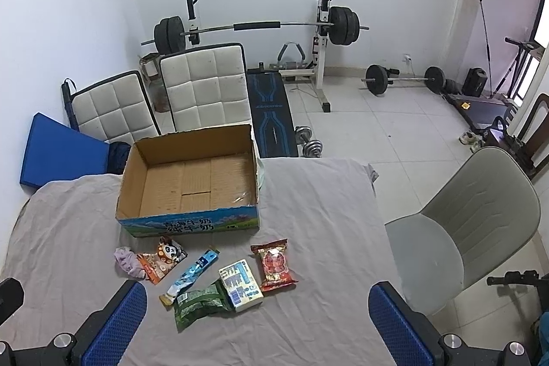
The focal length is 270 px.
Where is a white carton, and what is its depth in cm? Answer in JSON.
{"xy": [240, 284], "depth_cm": 53.3}
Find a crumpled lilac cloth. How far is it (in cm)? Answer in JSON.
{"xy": [126, 260], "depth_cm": 57.7}
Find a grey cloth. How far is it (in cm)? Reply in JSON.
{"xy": [281, 346], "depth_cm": 49.1}
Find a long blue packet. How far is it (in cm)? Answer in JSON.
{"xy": [194, 272], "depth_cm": 58.8}
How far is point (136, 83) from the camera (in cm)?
103.5
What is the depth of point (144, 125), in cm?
118.8
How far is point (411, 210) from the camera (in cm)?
147.2
